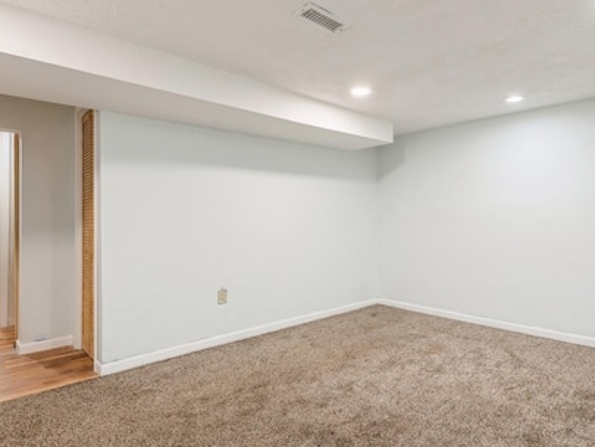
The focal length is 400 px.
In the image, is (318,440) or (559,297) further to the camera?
(559,297)

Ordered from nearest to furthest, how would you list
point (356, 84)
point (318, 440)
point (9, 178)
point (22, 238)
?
point (318, 440) → point (356, 84) → point (22, 238) → point (9, 178)

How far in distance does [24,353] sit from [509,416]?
4212 mm

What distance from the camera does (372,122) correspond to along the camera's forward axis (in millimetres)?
4488

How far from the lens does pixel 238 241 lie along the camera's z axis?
4224 mm

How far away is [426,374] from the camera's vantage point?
312cm

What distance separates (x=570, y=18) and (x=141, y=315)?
12.5 feet

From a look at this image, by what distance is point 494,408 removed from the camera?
2.52 metres

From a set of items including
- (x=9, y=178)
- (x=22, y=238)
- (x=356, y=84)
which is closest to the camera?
(x=356, y=84)

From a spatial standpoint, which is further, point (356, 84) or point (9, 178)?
point (9, 178)

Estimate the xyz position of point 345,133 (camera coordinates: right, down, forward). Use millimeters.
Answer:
(544, -972, 4248)

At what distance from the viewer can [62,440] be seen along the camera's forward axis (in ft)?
7.72

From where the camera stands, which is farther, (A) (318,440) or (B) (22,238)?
(B) (22,238)

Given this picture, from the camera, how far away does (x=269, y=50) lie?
2795 mm

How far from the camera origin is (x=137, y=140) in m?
3.60

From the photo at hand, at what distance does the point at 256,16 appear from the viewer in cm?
233

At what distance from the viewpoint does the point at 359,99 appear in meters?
3.86

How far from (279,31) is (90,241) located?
8.22 feet

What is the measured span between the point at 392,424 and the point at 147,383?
1.90m

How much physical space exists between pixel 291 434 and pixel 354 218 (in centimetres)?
346

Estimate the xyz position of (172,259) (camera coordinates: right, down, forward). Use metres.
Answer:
(-1.13, 0.33, 3.76)

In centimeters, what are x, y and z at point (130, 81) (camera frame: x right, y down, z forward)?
(-109, -94, 274)

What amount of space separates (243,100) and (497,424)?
2966 millimetres
